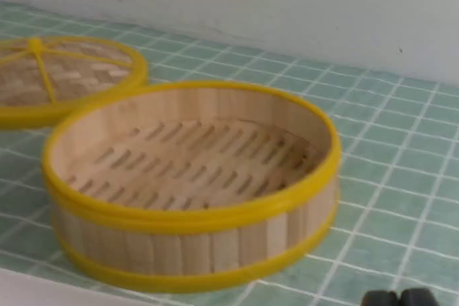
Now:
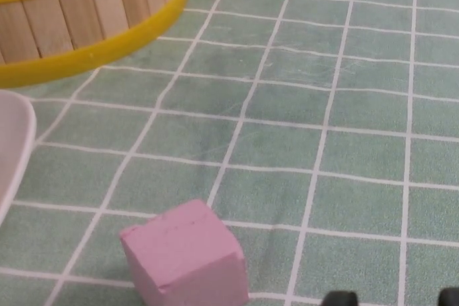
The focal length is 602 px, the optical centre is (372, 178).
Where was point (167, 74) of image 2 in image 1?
[310, 296]
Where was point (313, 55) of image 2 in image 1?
[436, 289]
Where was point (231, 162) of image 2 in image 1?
out of view
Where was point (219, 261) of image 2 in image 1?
out of view
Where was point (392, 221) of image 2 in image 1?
out of view
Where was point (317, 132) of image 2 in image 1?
out of view
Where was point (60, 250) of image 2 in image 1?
out of view
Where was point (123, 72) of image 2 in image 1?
[274, 288]
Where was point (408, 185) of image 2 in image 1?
out of view
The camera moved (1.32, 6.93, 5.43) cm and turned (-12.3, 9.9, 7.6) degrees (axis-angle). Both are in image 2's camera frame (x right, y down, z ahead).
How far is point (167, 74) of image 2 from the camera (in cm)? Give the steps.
Match in image 1: (310, 296)
Lens distortion: small
Corrected for the turn = (310, 296) rotated by (12.3, -9.9, -7.6) degrees = (212, 181)
Shift in y = 181 - 74 = 107 px
Pixels from centre = 181 - 178 = 3 px
Depth = (focal length * move down - pixels from centre * move ahead) / shift = (602 * 6.93 - 3 * 5.43) / 107 = (4171.86 - 16.29) / 107 = 4155.57 / 107 = 38.8 cm
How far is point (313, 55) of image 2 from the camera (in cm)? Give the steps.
Match in image 1: (436, 289)
Lens distortion: small
Corrected for the turn = (436, 289) rotated by (12.3, -9.9, -7.6) degrees = (337, 156)
Shift in y = 156 - 55 = 101 px
Pixels from centre = 156 - 178 = -22 px
Depth = (focal length * move down - pixels from centre * move ahead) / shift = (602 * 6.93 - (-22) * 5.43) / 101 = (4171.86 - (-119.46)) / 101 = 4291.32 / 101 = 42.5 cm
